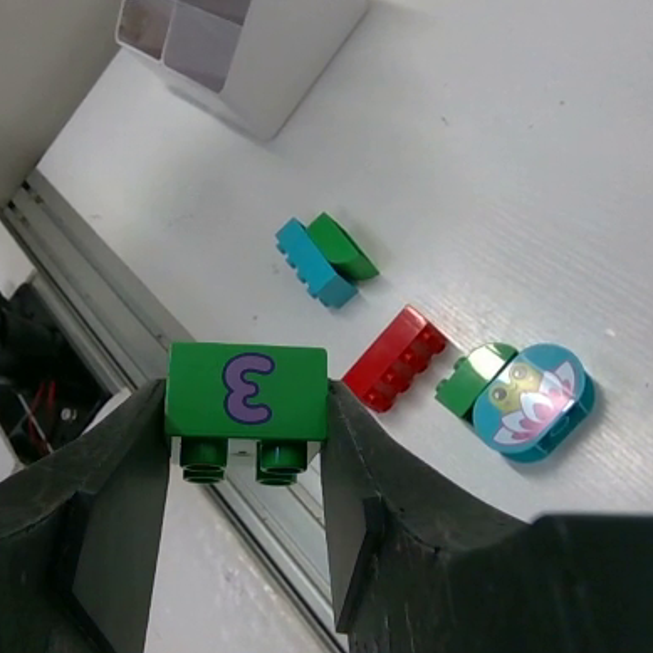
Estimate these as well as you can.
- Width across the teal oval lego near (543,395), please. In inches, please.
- About 2.4 in
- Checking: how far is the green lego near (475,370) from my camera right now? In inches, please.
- About 13.9 in
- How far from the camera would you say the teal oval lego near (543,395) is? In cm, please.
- About 32.9 cm
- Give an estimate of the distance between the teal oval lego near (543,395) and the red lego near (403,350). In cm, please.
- About 8.2 cm
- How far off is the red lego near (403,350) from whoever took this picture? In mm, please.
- About 382 mm
